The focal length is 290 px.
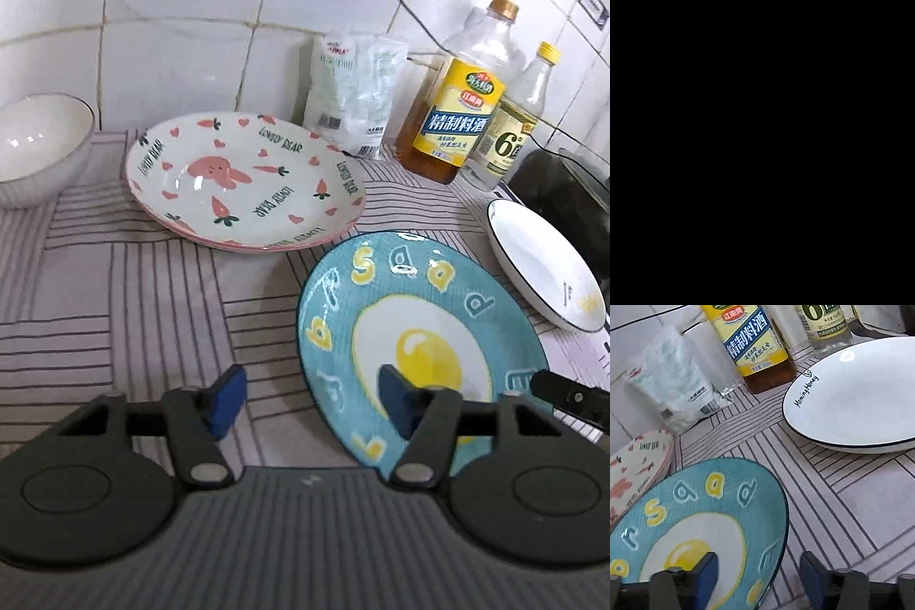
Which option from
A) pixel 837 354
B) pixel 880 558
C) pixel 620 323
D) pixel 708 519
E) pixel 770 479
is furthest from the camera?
pixel 620 323

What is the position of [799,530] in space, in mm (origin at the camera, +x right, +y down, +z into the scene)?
(27, 53, 211)

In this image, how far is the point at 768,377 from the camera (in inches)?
16.06

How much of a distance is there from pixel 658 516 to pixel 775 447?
0.138m

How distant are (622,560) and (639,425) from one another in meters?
0.270

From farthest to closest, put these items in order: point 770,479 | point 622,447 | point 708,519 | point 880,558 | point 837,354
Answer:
point 622,447 → point 837,354 → point 708,519 → point 770,479 → point 880,558

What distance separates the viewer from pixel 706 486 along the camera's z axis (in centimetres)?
27.6

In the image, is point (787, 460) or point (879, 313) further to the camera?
point (879, 313)

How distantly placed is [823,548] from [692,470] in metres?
0.154

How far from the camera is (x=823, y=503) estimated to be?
0.719 ft

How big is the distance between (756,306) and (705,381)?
0.132m

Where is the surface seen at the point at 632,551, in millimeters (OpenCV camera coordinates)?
(-128, 90, 260)

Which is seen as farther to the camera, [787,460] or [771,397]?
[771,397]

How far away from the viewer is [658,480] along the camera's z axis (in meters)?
0.332

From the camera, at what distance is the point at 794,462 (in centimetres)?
27.1

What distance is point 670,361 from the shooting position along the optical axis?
390mm

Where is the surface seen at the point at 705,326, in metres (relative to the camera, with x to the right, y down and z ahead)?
(-0.086, -0.205, 0.422)

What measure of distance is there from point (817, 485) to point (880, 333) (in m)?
0.315

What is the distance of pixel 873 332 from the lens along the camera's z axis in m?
0.430

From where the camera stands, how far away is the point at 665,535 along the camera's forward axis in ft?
0.876

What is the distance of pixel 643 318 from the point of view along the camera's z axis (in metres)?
0.386

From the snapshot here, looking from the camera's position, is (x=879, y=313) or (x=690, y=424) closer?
(x=690, y=424)

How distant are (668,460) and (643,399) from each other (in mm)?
155
